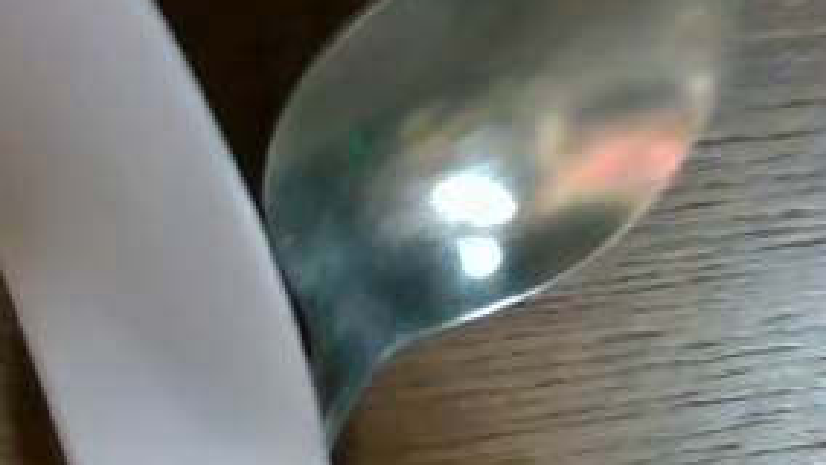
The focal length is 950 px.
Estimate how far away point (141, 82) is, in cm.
6.5
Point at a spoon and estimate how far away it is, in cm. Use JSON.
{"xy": [498, 106], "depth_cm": 6.6}
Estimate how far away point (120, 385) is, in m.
0.074
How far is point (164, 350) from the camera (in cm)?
7.3
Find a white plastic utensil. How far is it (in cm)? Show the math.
Pixel: (132, 248)
Opposite edges: (36, 360), (276, 281)
Apparent size = sqrt((276 - 36)^2 + (360 - 281)^2) = 253 px
Real size: about 2.0 cm
Depth = focal length * real size / apparent size = 950 * 2.0 / 253 = 7.5 cm
